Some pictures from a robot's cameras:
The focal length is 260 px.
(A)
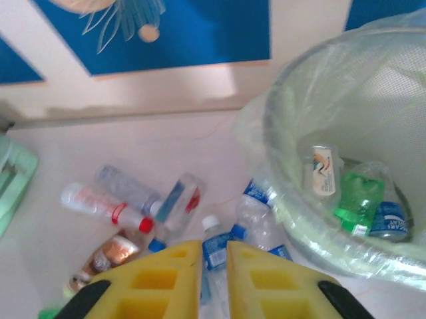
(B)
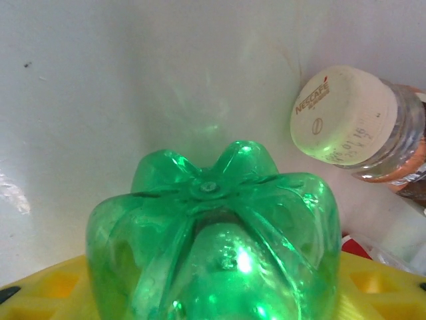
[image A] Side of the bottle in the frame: left.
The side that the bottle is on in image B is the right.
